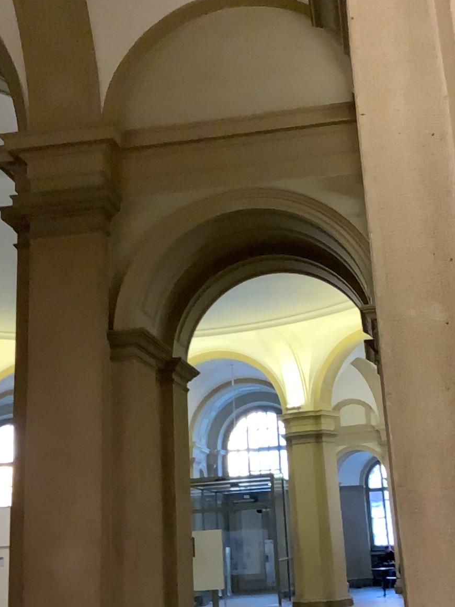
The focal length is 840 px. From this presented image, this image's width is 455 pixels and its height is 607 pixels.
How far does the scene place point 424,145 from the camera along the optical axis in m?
1.64

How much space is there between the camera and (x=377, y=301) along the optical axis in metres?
1.61

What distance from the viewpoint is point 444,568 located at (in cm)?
145

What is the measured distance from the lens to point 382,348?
61.1 inches

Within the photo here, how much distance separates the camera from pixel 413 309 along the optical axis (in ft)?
5.12

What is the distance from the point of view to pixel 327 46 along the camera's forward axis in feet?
6.90

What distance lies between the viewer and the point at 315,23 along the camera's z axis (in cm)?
210

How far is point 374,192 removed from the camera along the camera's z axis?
165cm
